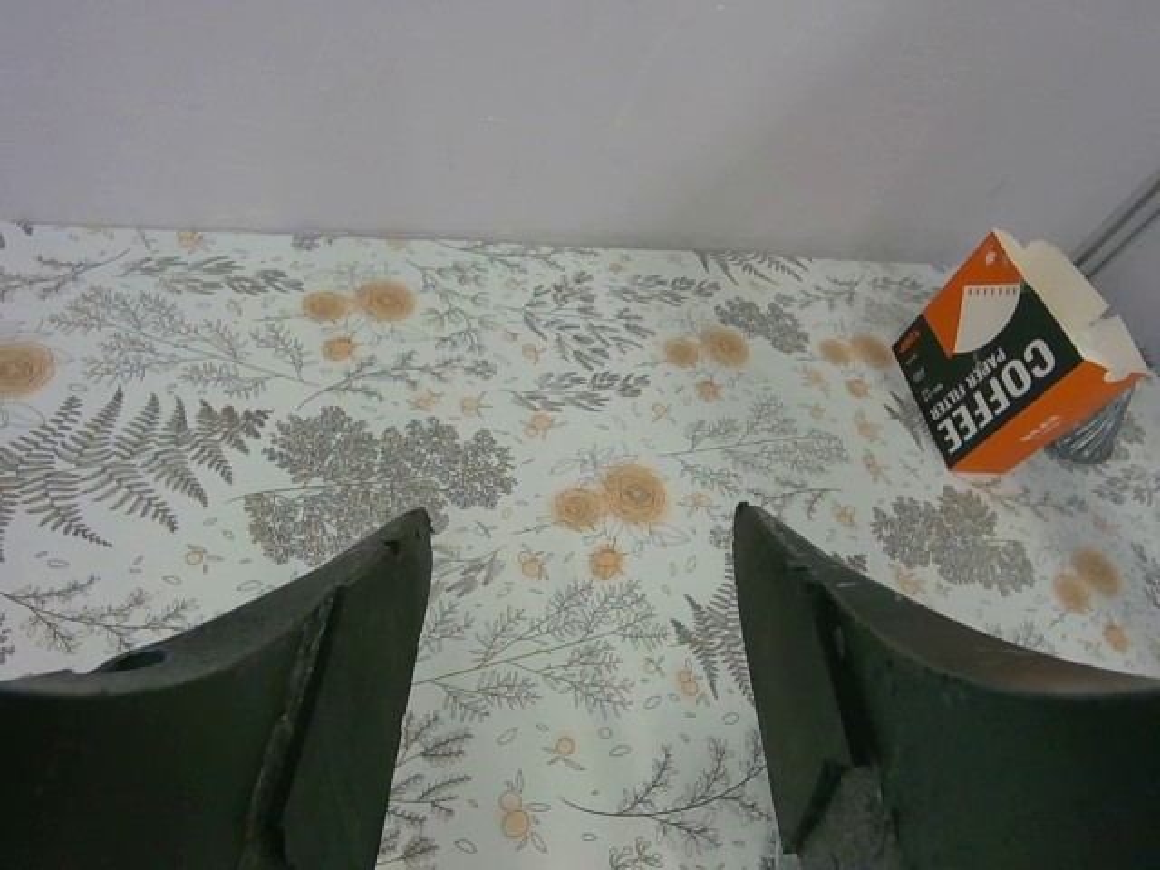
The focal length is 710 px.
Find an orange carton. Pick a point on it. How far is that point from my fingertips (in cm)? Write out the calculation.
Where the fingertips would meet: pixel (581, 531), depth ≈ 14.9 cm
Orange carton: pixel (1012, 354), depth ≈ 50.5 cm
Forward = object depth - fingertip depth = 50.5 - 14.9 = 35.6 cm
Right of the fingertips ≈ 30.4 cm
Down from the fingertips ≈ -7.9 cm
Total distance = √(forward² + right² + down²) = √(35.6² + 30.4² + (-7.9)²) = 47.5 cm
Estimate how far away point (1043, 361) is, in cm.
48.1
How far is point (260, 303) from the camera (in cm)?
46.5
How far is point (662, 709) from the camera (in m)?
0.38
